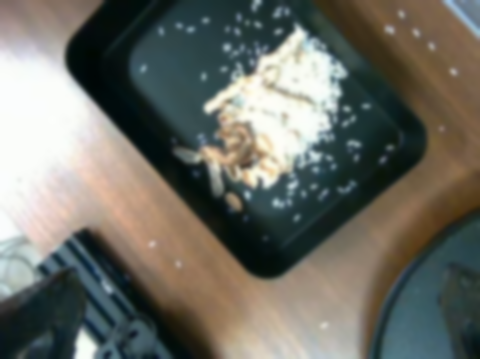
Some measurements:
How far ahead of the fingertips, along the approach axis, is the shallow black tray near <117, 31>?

28.3 cm.

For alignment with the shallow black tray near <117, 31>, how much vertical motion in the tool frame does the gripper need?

Up by 2.7 cm.

